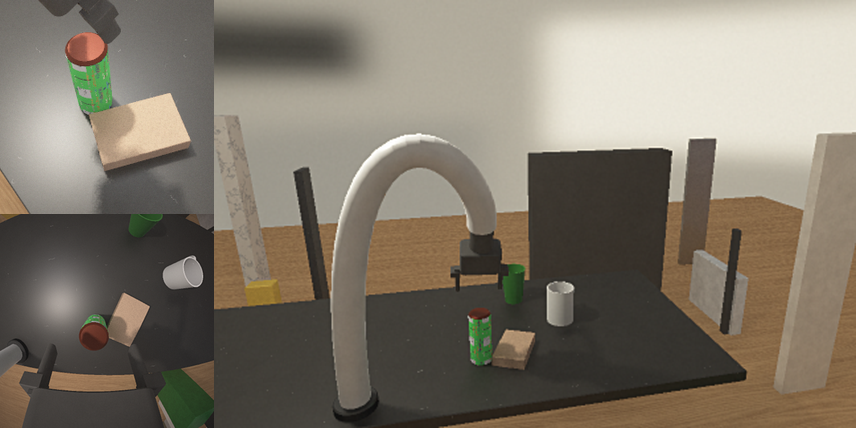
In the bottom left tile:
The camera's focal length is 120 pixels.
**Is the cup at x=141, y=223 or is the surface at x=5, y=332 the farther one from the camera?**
the surface at x=5, y=332

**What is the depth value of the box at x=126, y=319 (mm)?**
314 millimetres

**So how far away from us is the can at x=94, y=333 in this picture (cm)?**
20.3 centimetres

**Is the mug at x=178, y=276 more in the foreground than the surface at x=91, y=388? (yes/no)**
yes

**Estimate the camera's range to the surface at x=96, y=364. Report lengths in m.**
0.357 metres

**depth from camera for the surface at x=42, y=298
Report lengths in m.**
0.313 metres

